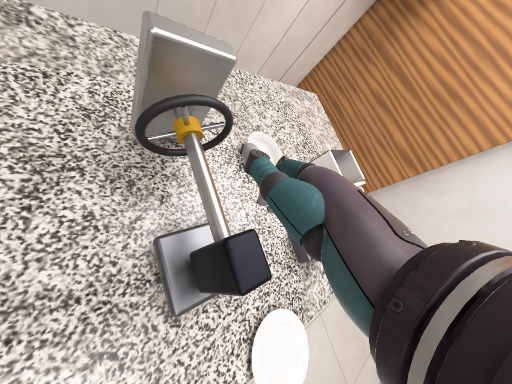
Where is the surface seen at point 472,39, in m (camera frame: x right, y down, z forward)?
(1.339, -0.943, 1.193)

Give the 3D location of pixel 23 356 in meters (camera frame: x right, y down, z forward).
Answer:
(-0.306, 0.217, 0.254)

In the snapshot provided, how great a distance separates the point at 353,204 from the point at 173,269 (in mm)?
361

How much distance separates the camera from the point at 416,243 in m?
0.075

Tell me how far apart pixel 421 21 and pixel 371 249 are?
6.843 ft

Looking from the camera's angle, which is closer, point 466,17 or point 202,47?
point 202,47

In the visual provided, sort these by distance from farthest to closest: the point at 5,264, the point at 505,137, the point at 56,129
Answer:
the point at 505,137 → the point at 56,129 → the point at 5,264

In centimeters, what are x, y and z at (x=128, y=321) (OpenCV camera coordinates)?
(-21.4, 21.7, 32.4)

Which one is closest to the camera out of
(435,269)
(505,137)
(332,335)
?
(435,269)

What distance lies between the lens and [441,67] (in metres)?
1.310

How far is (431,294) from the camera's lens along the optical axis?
50mm

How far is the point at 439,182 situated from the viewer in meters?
1.535

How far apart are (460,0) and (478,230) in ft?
5.035

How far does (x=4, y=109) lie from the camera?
333 mm

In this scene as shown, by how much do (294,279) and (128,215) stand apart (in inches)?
17.64

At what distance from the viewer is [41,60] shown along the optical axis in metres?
0.392

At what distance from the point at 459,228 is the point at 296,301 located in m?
1.746

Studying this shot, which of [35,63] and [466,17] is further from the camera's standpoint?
[466,17]

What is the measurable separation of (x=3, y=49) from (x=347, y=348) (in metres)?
2.484

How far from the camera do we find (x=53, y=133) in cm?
35.9

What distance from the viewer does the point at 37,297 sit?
27.9 centimetres

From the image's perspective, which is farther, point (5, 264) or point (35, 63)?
point (35, 63)

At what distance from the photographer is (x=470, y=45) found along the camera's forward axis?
120.3 cm
